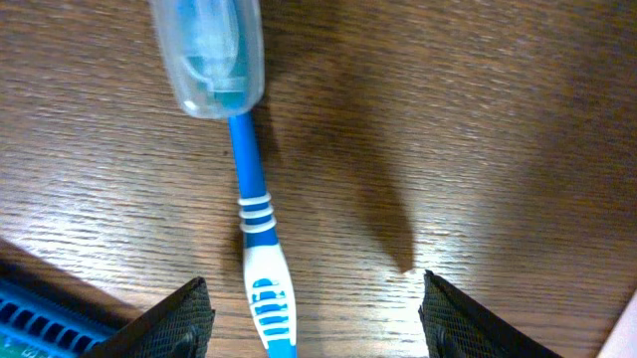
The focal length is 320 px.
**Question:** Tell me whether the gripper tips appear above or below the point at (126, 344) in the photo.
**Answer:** The gripper tips appear above the point at (126, 344) in the photo.

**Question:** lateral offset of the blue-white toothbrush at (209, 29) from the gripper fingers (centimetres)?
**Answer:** About 2.0 cm left, I think.

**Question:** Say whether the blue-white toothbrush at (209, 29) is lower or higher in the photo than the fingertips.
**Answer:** The blue-white toothbrush at (209, 29) is higher in the photo.

